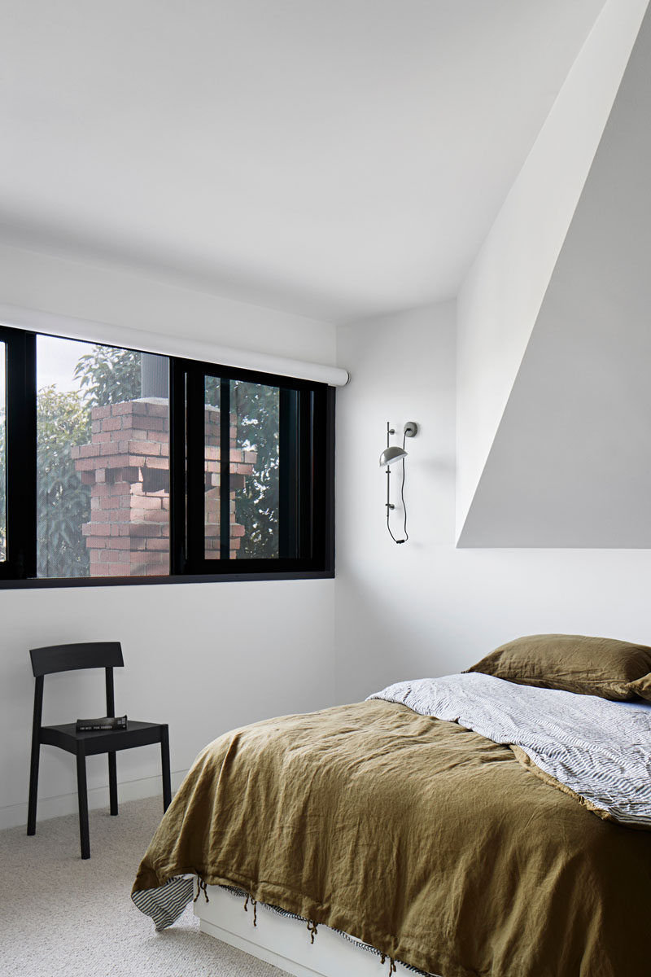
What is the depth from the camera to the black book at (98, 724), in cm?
324.8
